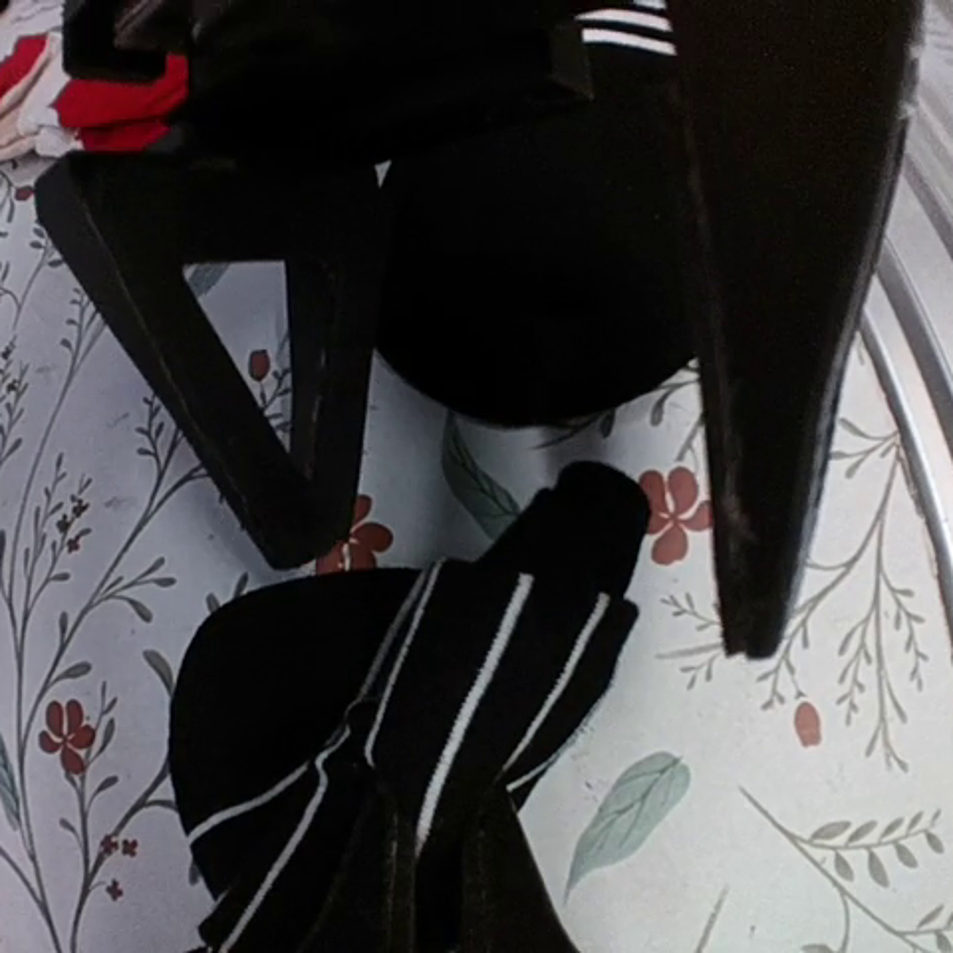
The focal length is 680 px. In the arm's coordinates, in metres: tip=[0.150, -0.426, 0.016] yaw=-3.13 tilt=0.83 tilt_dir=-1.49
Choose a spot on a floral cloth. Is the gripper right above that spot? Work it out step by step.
Floral cloth: pixel (26, 546)
Where the gripper would land: (439, 809)
Error right in the image ≈ -0.097 m
Error up in the image ≈ 0.048 m
Image right, in the arm's axes = (cos(yaw), sin(yaw)) = (cos(-3.13), sin(-3.13)) = (-1.000, -0.012)
Image up, in the arm's axes = (-sin(yaw), cos(yaw)) = (0.012, -1.000)
Move = error right * image right + error up * image up = -0.097 * (-1.000, -0.012) + 0.048 * (0.012, -1.000) = (0.098, -0.047) m
Target = tip + move = (0.150, -0.426) + (0.098, -0.047) = (0.248, -0.473) m
Length of the move = sqrt(0.098^2 + (-0.047)^2) = 0.109 m
Lined up (within 0.02 m)? 0.109 >= 0.02, so no
